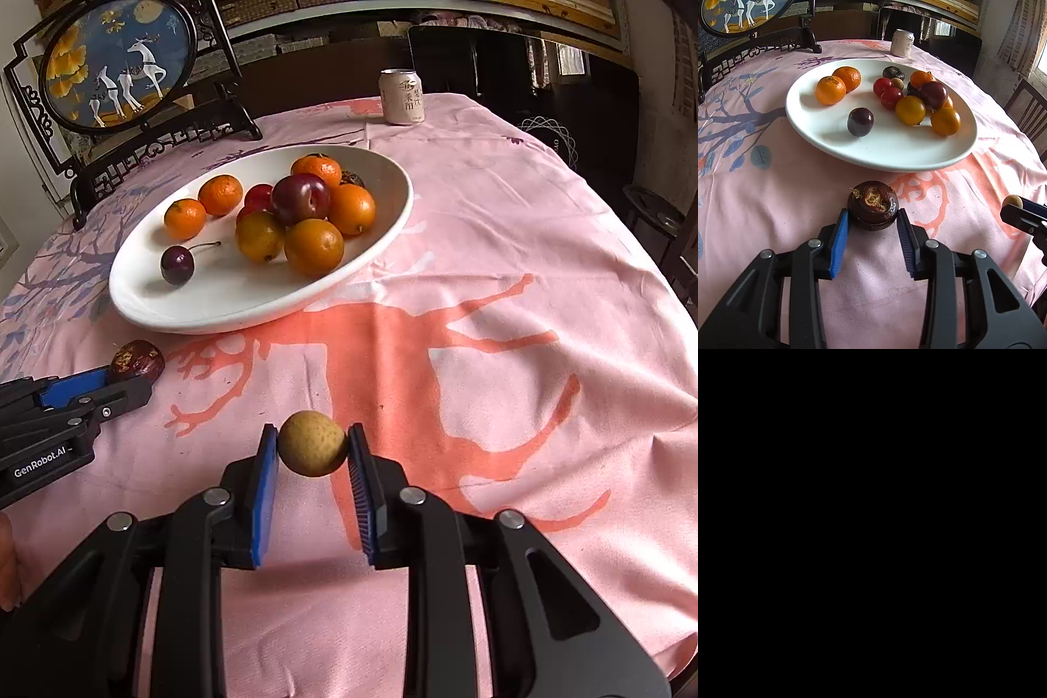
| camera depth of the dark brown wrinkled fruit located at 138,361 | 170mm |
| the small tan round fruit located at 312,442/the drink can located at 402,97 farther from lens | the drink can |
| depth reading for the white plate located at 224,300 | 210mm |
